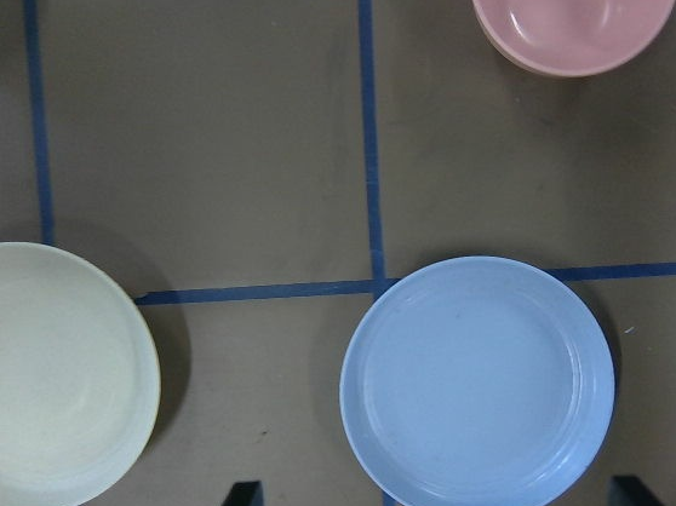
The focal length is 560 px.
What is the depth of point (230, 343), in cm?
43.0
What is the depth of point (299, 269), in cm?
42.6
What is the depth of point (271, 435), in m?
0.44
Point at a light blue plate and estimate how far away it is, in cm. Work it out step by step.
Position in the image: (475, 387)
Edge pixels: (380, 487), (574, 293)
Size in the image = √((574 - 380)² + (487 - 293)²) = 274 px
True size ≈ 20.3 cm
Distance from the camera = focal length · true size / size in the image = 560 · 20.3 / 274 = 41.5 cm
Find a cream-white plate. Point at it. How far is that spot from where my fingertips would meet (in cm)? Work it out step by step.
Where the fingertips would meet: pixel (431, 490), depth ≈ 16.0 cm
Cream-white plate: pixel (67, 380), depth ≈ 42.5 cm
Ahead = object depth - fingertip depth = 42.5 - 16.0 = 26.5 cm
Right of the fingertips ≈ -25.6 cm
Down from the fingertips ≈ 1.2 cm
Total distance = √(ahead² + right² + down²) = √(26.5² + (-25.6)² + 1.2²) = 36.9 cm
